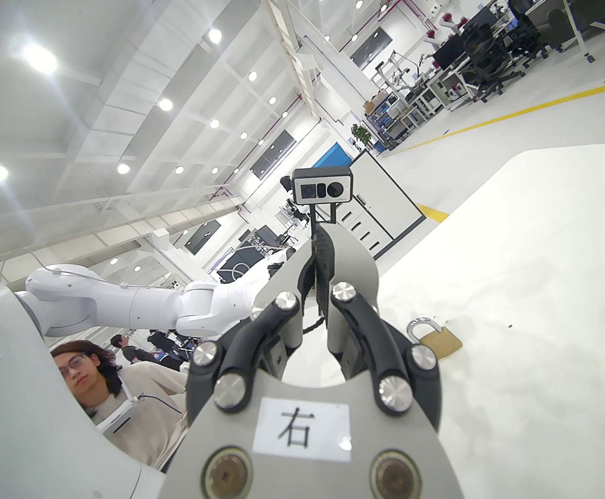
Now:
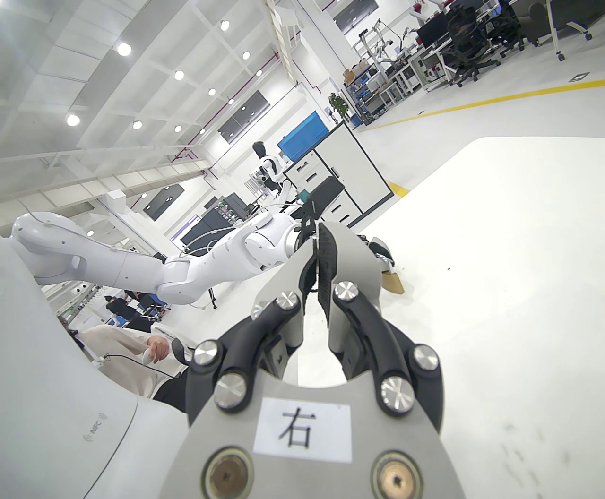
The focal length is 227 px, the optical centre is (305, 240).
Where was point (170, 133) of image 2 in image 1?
[208, 175]
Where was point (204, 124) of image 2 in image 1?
[238, 165]
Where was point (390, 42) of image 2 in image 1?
[407, 70]
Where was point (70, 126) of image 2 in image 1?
[121, 174]
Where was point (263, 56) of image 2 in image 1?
[288, 99]
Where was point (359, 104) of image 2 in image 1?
[382, 131]
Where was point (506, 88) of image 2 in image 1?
[537, 97]
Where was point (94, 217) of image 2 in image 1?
[140, 254]
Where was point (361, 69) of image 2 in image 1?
[381, 99]
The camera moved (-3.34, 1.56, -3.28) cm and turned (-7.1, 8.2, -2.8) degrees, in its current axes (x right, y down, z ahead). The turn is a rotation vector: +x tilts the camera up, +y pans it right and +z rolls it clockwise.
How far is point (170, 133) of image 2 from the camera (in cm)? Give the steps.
In image 1: (208, 175)
Lens distortion: too large to triangulate
Depth by eye ≈ 564.0 cm
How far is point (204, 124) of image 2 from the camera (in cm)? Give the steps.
In image 1: (238, 165)
Lens distortion: small
Corrected for the turn = (238, 165) rotated by (7.1, -8.2, 2.8) degrees = (201, 122)
Parallax in x = 201 - 204 = -3 px, too small to triangulate
Depth by eye ≈ 594.3 cm
